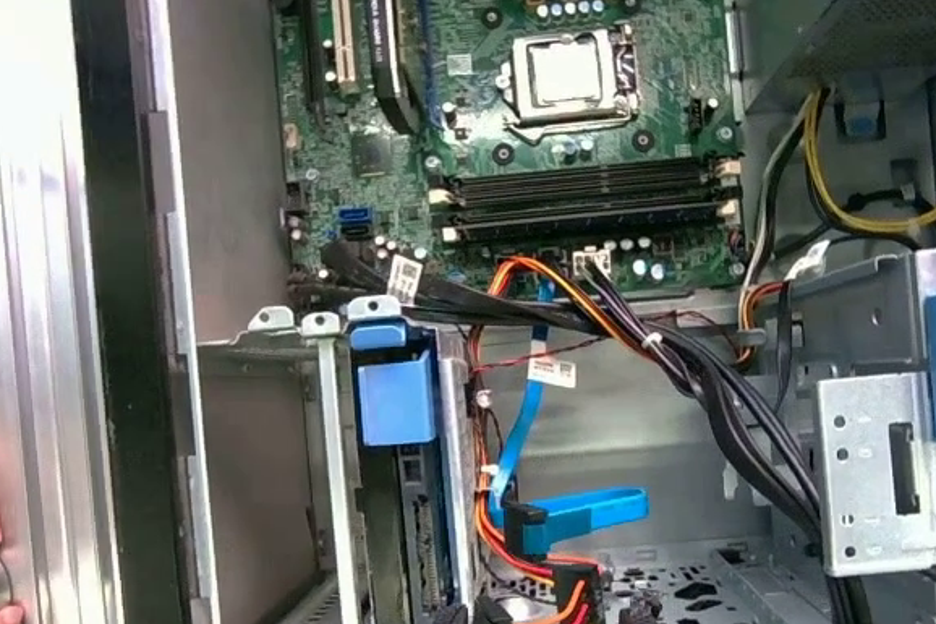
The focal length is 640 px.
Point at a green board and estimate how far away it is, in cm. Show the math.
Position in the image: (350, 161)
Edge pixels: (285, 139), (739, 139)
Apparent span = 739 - 285 = 454 px
Actual span: about 24.2 cm
Depth = focal length * actual span / apparent span = 640 * 24.2 / 454 = 34.1 cm
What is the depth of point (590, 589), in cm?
20.6
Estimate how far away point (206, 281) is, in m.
0.26
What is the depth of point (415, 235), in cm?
34.6
